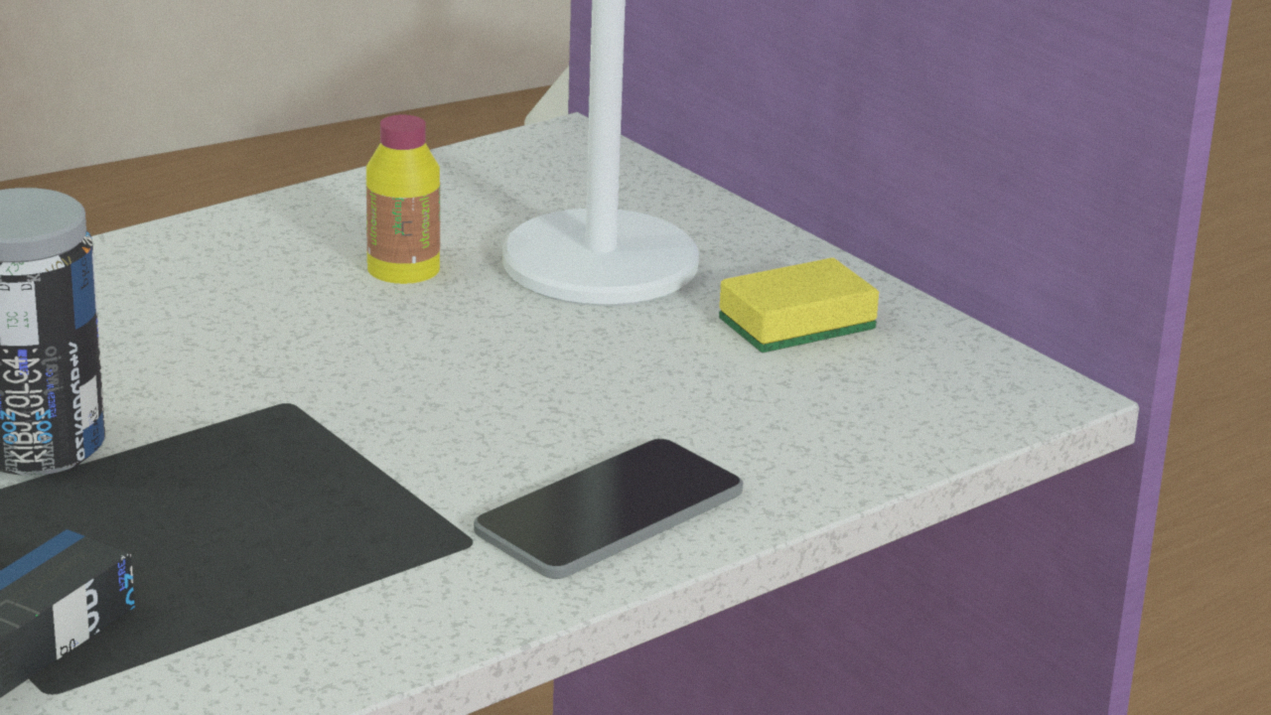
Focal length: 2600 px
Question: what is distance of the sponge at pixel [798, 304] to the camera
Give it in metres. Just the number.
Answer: 1.68

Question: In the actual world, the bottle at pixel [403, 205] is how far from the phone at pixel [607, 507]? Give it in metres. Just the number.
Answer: 0.34

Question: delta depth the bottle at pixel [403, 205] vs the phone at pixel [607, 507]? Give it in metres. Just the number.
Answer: 0.24

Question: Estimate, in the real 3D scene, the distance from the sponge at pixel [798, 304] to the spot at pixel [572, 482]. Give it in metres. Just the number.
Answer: 0.25

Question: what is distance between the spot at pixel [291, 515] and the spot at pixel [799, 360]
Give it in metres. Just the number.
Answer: 0.37

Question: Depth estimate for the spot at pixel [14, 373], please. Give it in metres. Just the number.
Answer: 1.47

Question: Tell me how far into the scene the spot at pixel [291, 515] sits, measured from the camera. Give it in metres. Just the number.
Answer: 1.48

